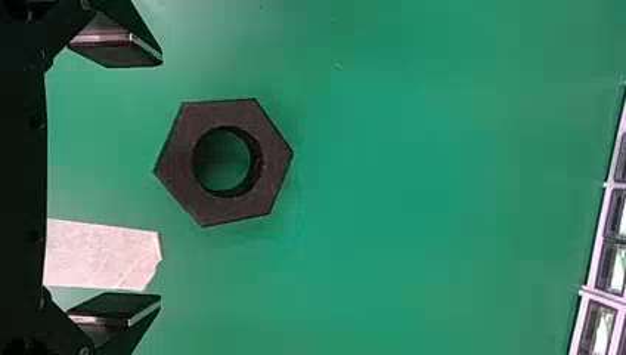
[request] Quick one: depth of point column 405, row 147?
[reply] 34.7cm
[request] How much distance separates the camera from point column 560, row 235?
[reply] 45.3cm
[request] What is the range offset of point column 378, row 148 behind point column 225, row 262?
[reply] 5.3cm
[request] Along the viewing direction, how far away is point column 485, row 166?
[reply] 39.2cm
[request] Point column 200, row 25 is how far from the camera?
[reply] 26.7cm
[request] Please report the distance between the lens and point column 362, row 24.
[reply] 32.2cm
